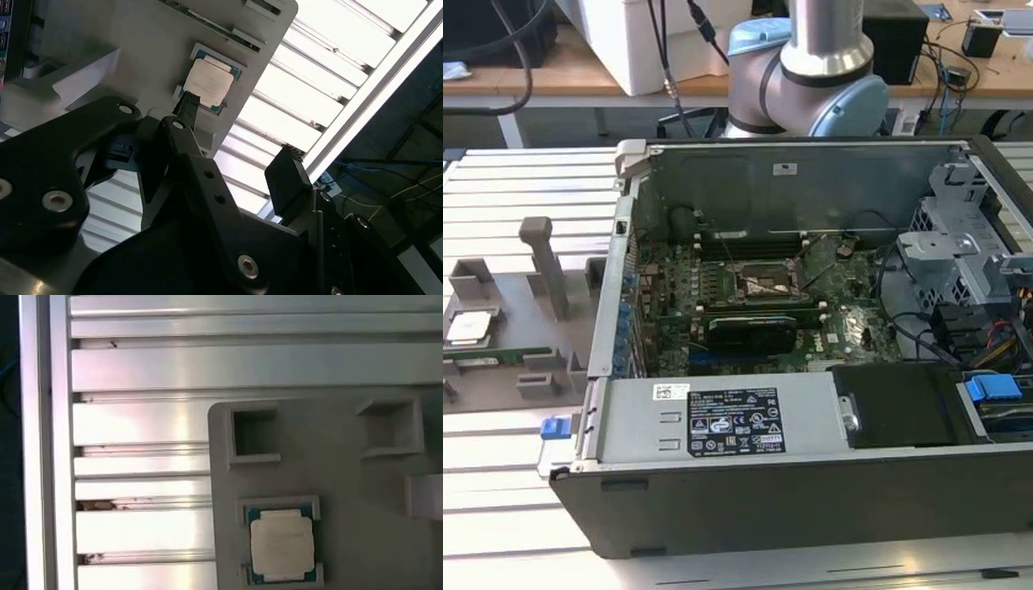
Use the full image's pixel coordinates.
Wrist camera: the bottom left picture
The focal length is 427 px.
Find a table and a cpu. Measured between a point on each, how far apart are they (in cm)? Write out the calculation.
Table: pixel (138, 435), depth ~ 31.2 cm
Cpu: pixel (281, 546), depth ~ 29.3 cm
Gap in the image plane ~ 13.0 cm
Depth gap = 31.2 - 29.3 = 1.9 cm
Straight-line distance = sqrt(gap in the image plane**2 + depth gap**2) = sqrt(13.0**2 + 1.9**2) = 13.1 cm
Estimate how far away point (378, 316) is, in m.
0.317
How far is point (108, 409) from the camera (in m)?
0.312
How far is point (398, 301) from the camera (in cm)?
31.8
